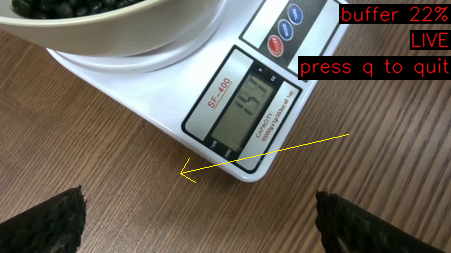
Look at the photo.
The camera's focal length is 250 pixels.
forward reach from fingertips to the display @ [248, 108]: 3.1 inches
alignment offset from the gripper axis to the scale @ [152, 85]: left 1.4 inches; up 0.8 inches
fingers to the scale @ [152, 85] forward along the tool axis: 3.3 inches
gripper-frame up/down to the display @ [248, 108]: up 0.2 inches
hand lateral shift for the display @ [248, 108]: right 1.1 inches
